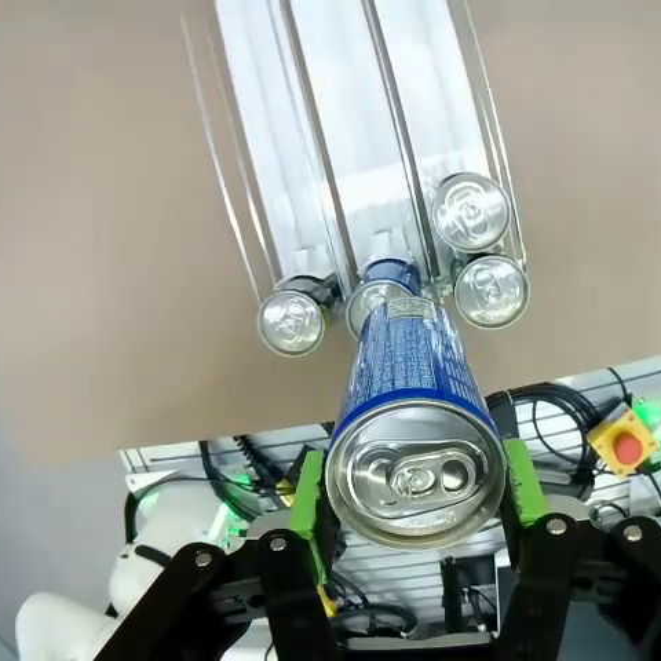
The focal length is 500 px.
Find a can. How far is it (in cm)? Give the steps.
Location: (416, 467)
Edge pixels: (343, 405), (502, 450)
Apparent size = √((502 - 343)² + (450 - 405)²) = 165 px
Real size ≈ 4.4 cm
Distance = focal length · real size / apparent size = 500 · 4.4 / 165 = 13.3 cm
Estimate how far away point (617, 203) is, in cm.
43.1
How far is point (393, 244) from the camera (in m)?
0.457
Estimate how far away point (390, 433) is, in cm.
12.4
